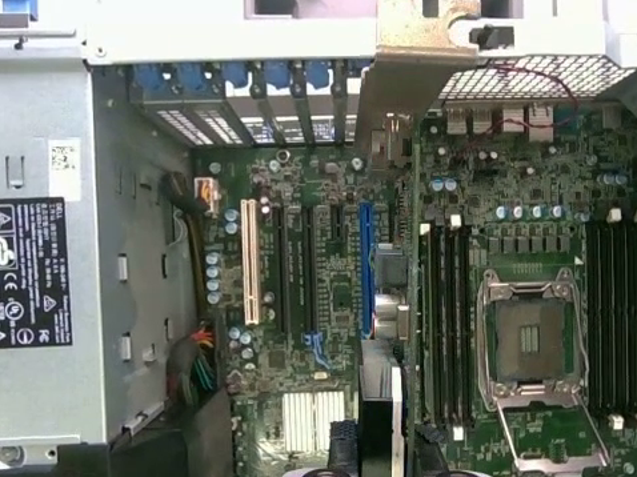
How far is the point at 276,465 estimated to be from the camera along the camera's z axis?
1.207 feet

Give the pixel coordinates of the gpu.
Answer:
(383, 391)

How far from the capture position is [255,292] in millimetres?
363

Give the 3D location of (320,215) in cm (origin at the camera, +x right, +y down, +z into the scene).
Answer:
(0.2, -1.6, 37.6)

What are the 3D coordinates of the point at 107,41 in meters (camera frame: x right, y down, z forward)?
(-0.088, -0.082, 0.232)

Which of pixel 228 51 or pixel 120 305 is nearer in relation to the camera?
pixel 228 51

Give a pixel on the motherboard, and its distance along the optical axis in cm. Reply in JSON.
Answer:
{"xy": [321, 271], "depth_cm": 37.4}

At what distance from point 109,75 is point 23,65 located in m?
0.035

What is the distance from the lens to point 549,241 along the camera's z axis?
0.364 metres

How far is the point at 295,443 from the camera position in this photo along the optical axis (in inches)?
14.33

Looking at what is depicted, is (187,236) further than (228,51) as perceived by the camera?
Yes

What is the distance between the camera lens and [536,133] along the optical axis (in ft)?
1.124

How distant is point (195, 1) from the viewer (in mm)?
402

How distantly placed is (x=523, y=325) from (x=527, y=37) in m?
0.211

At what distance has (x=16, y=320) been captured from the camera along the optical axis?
23.3cm

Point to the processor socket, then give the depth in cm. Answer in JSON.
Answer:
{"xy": [533, 351], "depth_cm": 36.3}

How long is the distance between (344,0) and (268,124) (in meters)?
0.140

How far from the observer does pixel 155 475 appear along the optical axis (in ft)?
0.809

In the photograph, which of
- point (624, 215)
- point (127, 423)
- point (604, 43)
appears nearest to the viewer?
point (604, 43)

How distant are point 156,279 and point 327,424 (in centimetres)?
15.6
